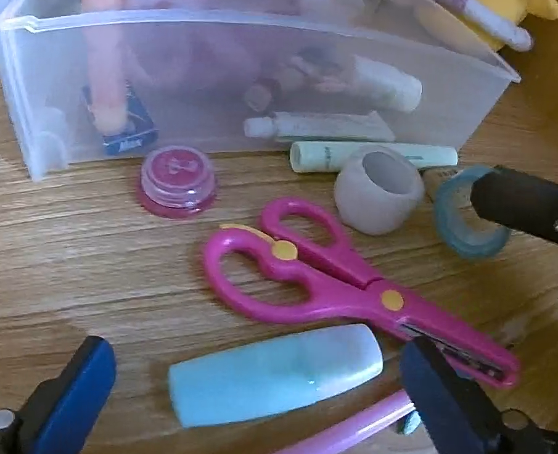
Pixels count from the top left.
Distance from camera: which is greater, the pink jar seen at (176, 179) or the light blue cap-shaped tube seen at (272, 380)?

The pink jar.

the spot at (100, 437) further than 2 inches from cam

yes

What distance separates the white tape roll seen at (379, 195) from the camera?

I'd say 15.7 centimeters.

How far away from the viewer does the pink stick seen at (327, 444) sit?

Roughly 10.6 centimeters from the viewpoint.

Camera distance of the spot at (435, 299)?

Around 16.1 centimeters.

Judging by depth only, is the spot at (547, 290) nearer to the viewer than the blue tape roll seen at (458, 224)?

no

